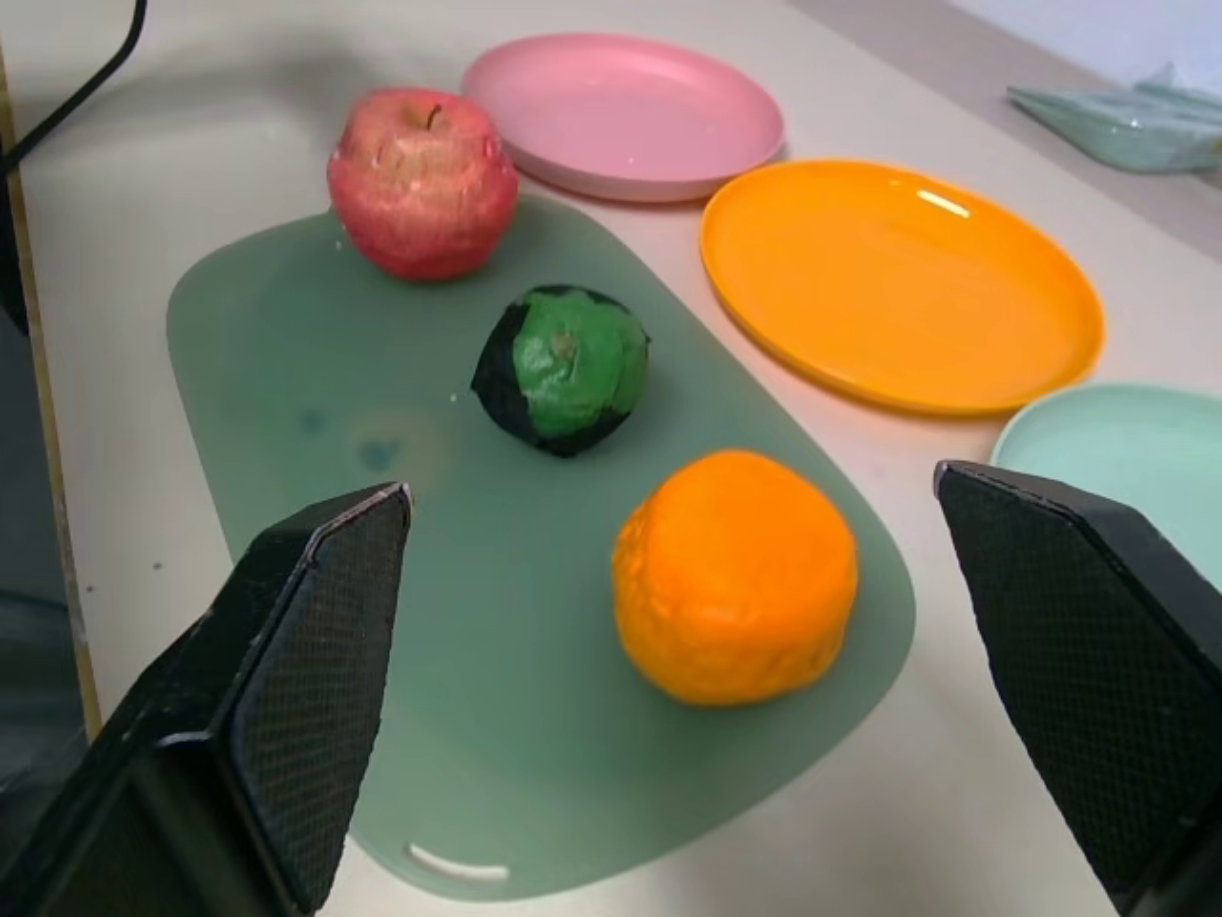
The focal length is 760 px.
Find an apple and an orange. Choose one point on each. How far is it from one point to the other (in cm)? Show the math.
Apple: at (422, 180), depth ≈ 29.8 cm
Orange: at (736, 562), depth ≈ 20.3 cm
Gap across the image ≈ 17.4 cm
Depth gap = 29.8 - 20.3 = 9.5 cm
Total distance = √(gap across the image² + depth gap²) = √(17.4² + 9.5²) = 19.8 cm
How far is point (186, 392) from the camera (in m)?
0.294
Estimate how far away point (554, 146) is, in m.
0.442
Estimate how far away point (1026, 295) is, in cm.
38.6
